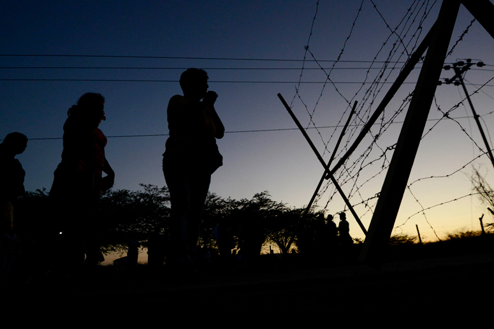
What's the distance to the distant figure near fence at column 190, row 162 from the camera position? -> The depth of the distant figure near fence at column 190, row 162 is 279 centimetres.
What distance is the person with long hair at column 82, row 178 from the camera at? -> The camera depth at the person with long hair at column 82, row 178 is 288 centimetres.
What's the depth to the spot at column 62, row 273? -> From the lens, the spot at column 62, row 273 is about 260 centimetres away.
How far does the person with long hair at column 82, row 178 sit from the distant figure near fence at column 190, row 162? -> In the real scene, the distant figure near fence at column 190, row 162 and the person with long hair at column 82, row 178 are separated by 99 centimetres, point to point.
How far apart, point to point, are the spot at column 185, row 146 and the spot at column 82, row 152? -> Straight-line distance, the spot at column 185, row 146 to the spot at column 82, row 152: 94 centimetres.
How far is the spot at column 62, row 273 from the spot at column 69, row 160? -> A straight line from the spot at column 62, row 273 to the spot at column 69, row 160 would be 93 centimetres long.
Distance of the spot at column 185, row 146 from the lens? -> The spot at column 185, row 146 appears at a camera distance of 279 centimetres.
